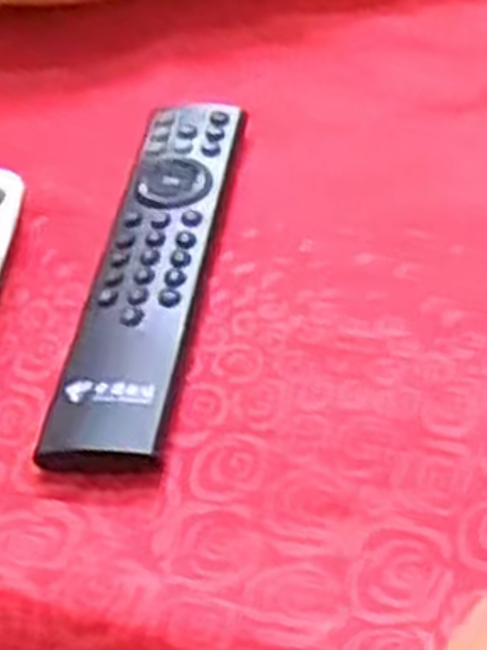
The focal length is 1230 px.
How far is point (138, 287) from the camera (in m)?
0.458
